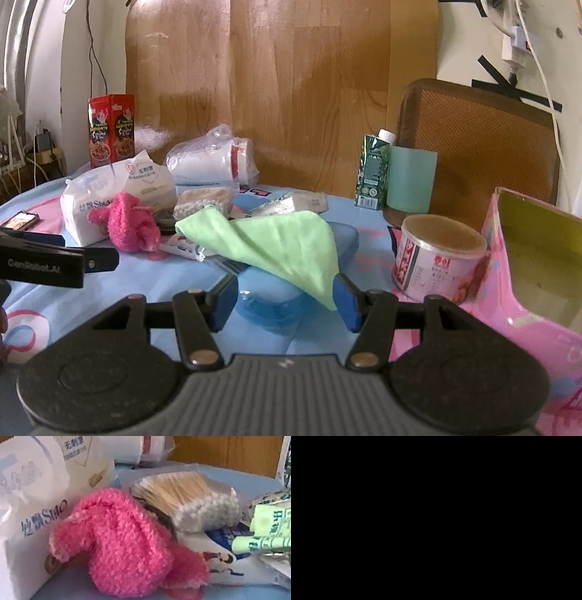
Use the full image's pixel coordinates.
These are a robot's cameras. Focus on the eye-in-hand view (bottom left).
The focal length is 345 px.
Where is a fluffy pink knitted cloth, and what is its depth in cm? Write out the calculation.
Pixel: (129, 550)
Endpoints: (100, 591), (158, 522)
Size in pixels = √((158 − 100)² + (591 − 522)²) = 90 px
True size ≈ 4.9 cm
Distance = focal length × true size / size in pixels = 345 × 4.9 / 90 = 18.8 cm
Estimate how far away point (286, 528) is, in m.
0.18
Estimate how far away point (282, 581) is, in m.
0.21
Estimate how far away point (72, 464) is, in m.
0.23
